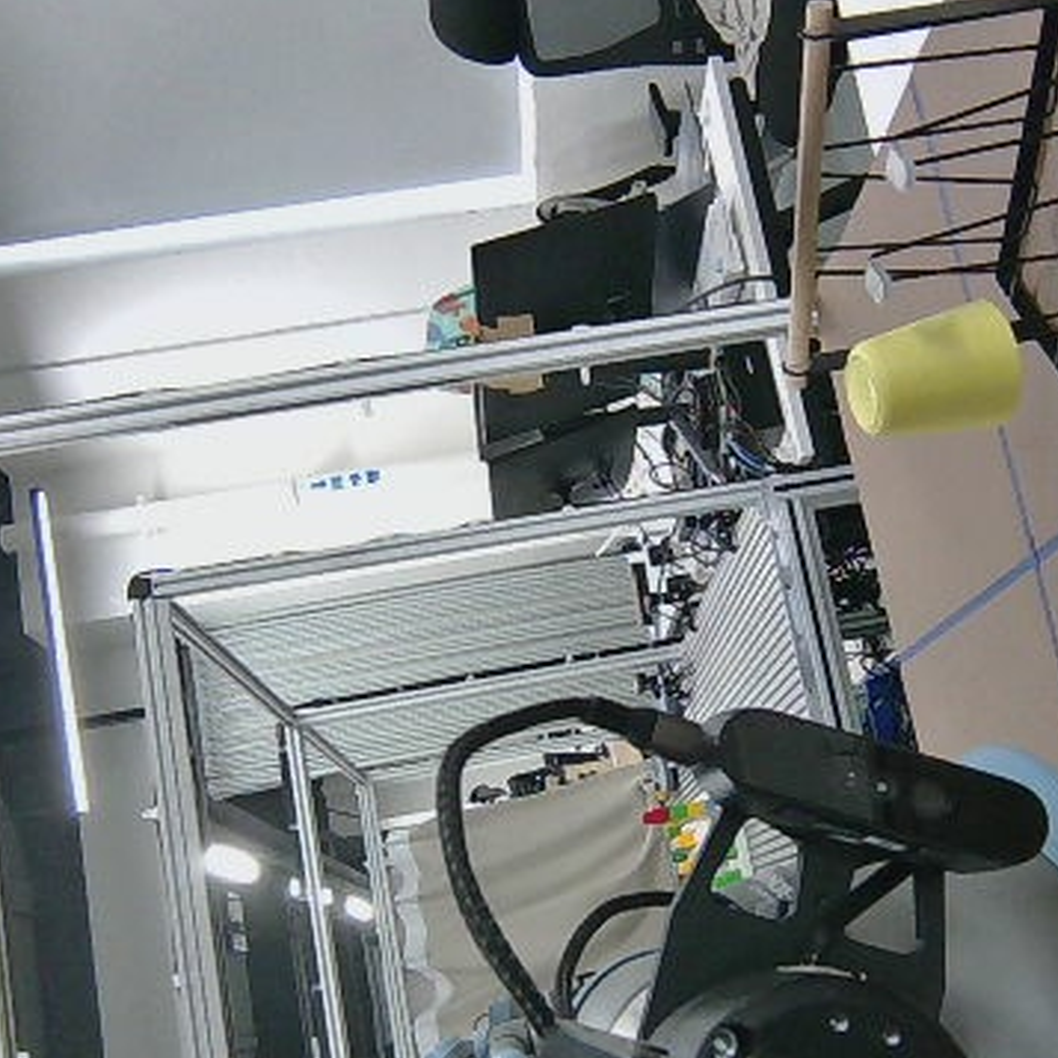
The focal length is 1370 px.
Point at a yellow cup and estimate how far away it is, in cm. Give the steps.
Position in the image: (937, 374)
Opposite edges: (847, 378), (1021, 359)
Size in the image = sqrt((1021 - 847)^2 + (378 - 359)^2) = 175 px
True size ≈ 10.1 cm
Distance = focal length * true size / size in the image = 1370 * 10.1 / 175 = 79.1 cm
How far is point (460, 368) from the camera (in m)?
1.41
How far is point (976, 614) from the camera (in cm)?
115.3
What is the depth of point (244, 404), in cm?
140.6
